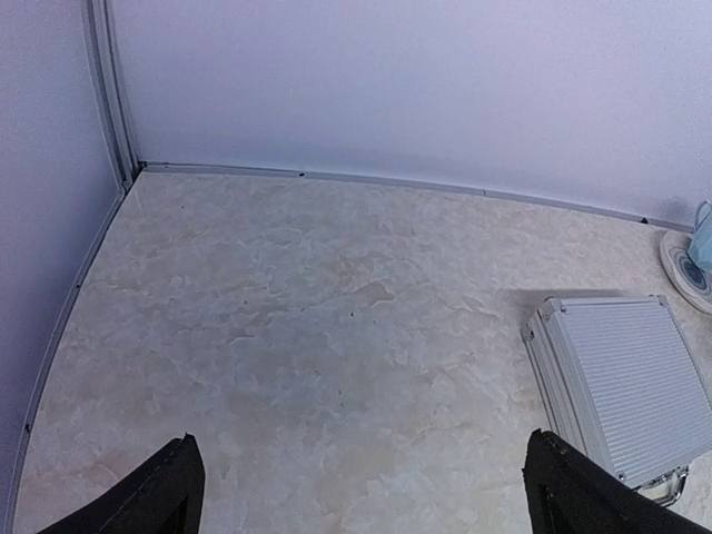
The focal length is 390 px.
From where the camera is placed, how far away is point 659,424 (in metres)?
0.278

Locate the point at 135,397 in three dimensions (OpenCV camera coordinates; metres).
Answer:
(-0.201, 0.117, 0.303)

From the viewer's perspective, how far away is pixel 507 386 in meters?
0.364

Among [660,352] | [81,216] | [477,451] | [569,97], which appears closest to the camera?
[477,451]

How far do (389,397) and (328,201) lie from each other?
27.0cm

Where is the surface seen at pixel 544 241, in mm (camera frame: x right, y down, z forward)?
(269, -37, 522)

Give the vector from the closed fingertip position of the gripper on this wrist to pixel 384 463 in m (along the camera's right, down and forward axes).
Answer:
(0.022, 0.114, 0.208)

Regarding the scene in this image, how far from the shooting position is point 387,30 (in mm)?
405

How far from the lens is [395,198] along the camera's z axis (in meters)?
0.531

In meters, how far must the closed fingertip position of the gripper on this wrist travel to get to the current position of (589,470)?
0.056

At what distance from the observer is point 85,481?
24.2cm

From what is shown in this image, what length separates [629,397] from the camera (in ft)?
0.975

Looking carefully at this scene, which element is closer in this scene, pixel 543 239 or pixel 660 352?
pixel 660 352

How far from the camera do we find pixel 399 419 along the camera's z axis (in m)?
0.330

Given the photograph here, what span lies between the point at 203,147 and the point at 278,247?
0.217 m

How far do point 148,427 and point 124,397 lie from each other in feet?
0.127

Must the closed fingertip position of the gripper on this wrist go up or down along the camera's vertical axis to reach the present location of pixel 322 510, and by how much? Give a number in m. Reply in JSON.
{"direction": "down", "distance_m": 0.141}

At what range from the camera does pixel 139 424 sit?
28.8 centimetres

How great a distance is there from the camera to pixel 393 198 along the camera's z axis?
0.530 meters

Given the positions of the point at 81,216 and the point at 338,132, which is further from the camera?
the point at 338,132

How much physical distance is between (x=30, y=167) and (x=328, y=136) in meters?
0.380

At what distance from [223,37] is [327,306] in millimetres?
339

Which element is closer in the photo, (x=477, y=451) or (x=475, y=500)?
(x=475, y=500)

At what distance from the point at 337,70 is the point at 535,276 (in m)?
0.361

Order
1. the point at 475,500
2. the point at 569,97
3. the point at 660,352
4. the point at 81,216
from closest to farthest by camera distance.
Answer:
1. the point at 475,500
2. the point at 660,352
3. the point at 81,216
4. the point at 569,97

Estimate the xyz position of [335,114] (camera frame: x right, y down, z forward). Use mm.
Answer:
(-29, -204, 495)

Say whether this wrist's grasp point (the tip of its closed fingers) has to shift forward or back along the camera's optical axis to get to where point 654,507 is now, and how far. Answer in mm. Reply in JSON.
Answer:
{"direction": "back", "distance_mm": 45}
